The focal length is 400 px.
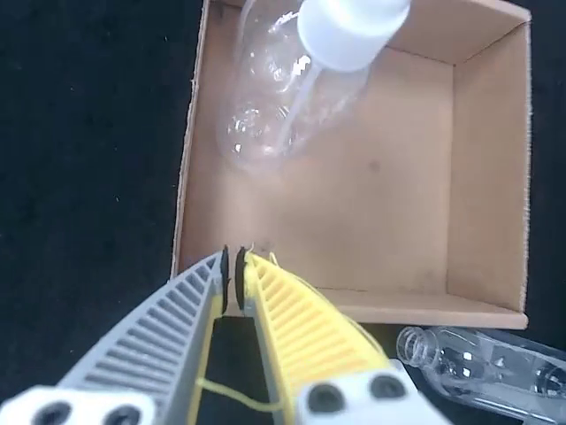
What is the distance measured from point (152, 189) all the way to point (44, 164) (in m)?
0.049

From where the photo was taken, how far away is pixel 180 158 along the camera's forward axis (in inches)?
7.91

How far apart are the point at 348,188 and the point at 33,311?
16.6 cm

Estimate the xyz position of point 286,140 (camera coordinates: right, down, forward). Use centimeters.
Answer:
(0.8, -3.7, 21.8)

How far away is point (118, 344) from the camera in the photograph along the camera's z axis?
0.291ft

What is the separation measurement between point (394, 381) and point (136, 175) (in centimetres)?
15.5

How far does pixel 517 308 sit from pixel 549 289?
10.0cm

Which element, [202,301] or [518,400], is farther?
[518,400]

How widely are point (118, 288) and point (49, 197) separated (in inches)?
2.04

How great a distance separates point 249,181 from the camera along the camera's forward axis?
0.211 meters

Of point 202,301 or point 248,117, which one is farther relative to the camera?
point 248,117

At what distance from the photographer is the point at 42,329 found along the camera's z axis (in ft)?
0.585

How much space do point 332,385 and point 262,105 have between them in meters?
0.164

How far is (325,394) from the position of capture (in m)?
0.076

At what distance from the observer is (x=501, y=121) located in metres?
0.211

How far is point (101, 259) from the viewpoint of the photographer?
0.614 ft

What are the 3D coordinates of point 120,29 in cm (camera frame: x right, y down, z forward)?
(-7.6, -8.9, 20.3)

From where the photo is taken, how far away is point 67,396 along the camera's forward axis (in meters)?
0.071

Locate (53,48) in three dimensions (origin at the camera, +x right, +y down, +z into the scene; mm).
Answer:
(-104, -76, 193)

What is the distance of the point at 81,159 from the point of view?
19.0 cm
